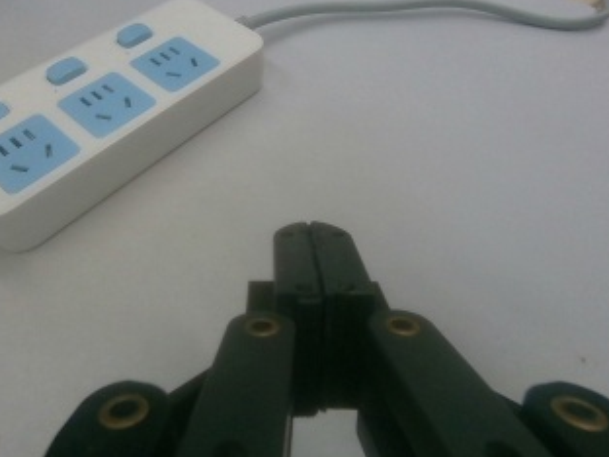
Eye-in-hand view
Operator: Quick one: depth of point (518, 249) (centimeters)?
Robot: 20.9 cm.
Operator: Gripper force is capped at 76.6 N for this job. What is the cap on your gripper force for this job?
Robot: The gripper force is capped at 76.6 N.
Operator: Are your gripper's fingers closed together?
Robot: Yes, the two fingertips are pressed together.
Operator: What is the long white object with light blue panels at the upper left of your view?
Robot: It is a power strip with several sockets and switches.
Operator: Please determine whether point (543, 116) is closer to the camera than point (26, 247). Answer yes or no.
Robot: No.
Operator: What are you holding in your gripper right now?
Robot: Nothing, the gripper is empty.
